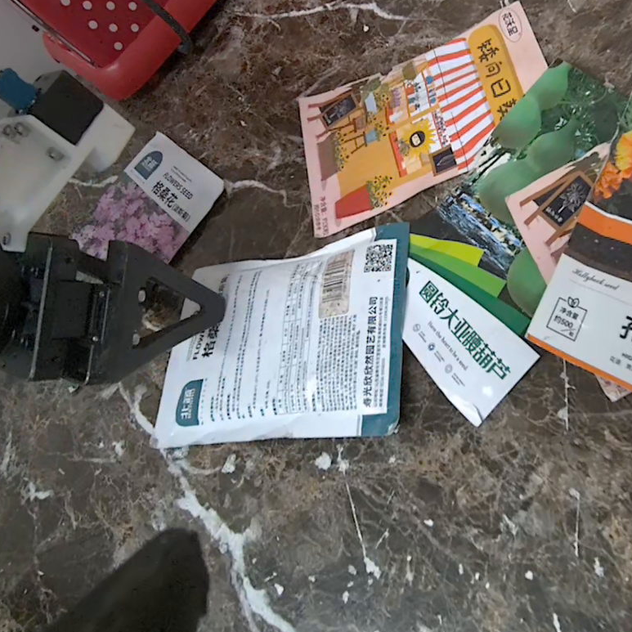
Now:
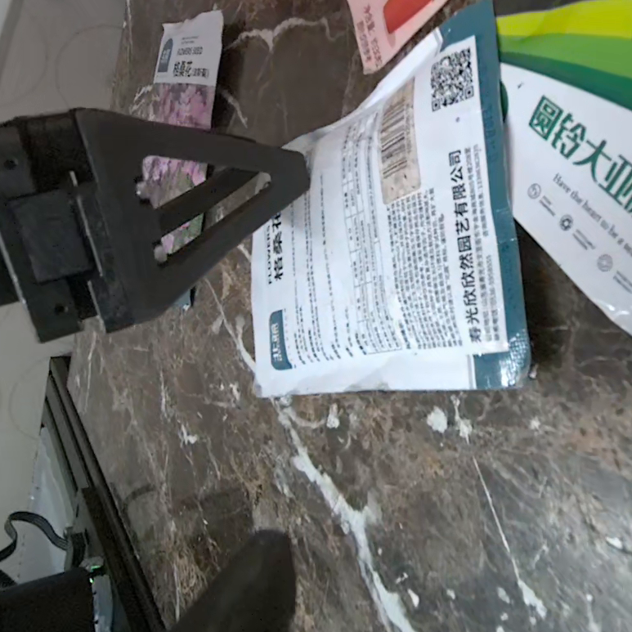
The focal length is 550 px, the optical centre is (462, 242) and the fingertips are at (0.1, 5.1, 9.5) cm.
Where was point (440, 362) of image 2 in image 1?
[337, 419]
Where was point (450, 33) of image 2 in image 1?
[382, 233]
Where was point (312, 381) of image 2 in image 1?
[219, 434]
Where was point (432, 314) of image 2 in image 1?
[339, 388]
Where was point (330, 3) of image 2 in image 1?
[291, 183]
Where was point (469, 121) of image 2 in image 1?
[386, 283]
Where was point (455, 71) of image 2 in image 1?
[382, 254]
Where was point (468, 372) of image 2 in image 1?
[357, 425]
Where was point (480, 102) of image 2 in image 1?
[394, 275]
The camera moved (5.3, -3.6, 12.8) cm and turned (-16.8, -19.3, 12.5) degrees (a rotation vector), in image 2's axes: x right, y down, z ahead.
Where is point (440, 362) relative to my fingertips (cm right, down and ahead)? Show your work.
In image 1: (337, 419)
Lens distortion: small, but non-square pixels can throw off triangulation
Estimated depth ≈ 17.7 cm
Right of the camera ≈ -0.7 cm
Down from the camera ≈ 3.6 cm
From the fingertips = (right, down, depth) - fingertips = (-0.7, 3.6, 17.7) - (0.1, 5.1, 9.5) = (-0.8, -1.5, 8.2) cm
Between the fingers? no
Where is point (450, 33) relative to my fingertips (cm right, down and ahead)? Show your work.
In image 1: (382, 233)
Lens distortion: small
With the camera's turn undone = (382, 233) rotated by (16.8, 19.3, -12.5) degrees = (551, 63)
Shift in x = 551 - 450 = 101 px
Pixels from centre = 551 - 462 = 89 px
Depth = (focal length · move right - pixels from centre · move ahead) / shift = (550 · 5.3 - 89 · 12.8) / 101 = (2915 - 1139.2) / 101 = 1775.8 / 101 = 17.6 cm
Right of the camera ≈ -0.4 cm
Down from the camera ≈ -6.2 cm
From the fingertips = (right, down, depth) - fingertips = (-0.4, -6.2, 17.6) - (0.1, 5.1, 9.5) = (-0.5, -11.3, 8.1) cm
Between the fingers? no
